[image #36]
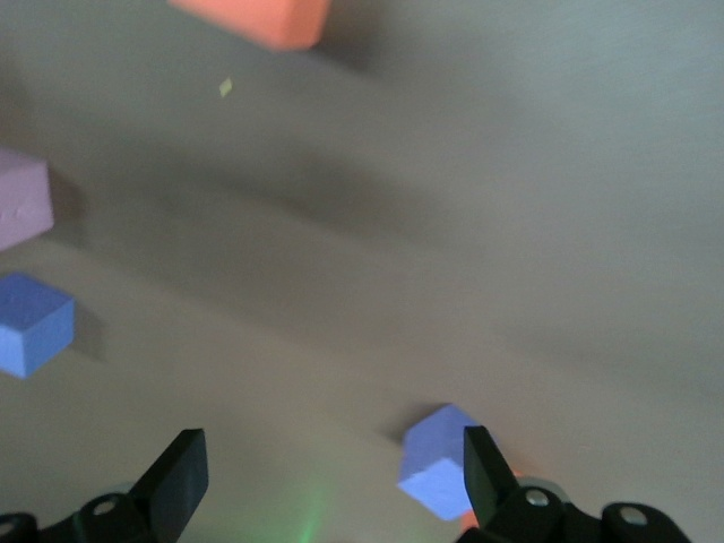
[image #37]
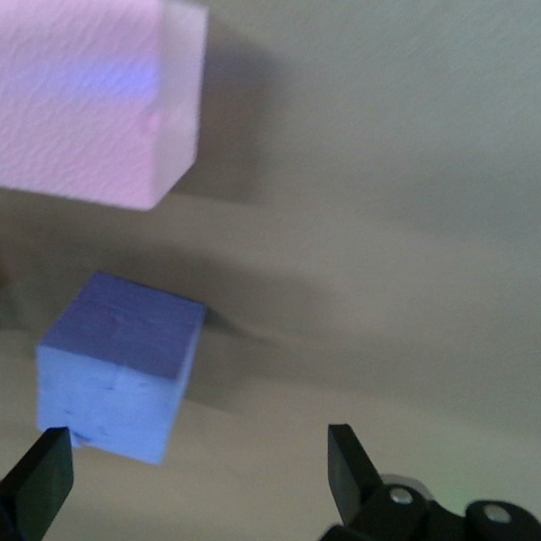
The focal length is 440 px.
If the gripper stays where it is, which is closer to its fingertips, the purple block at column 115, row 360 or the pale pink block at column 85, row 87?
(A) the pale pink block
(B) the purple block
(B)
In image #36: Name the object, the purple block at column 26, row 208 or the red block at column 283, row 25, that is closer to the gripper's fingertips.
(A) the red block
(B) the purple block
(A)
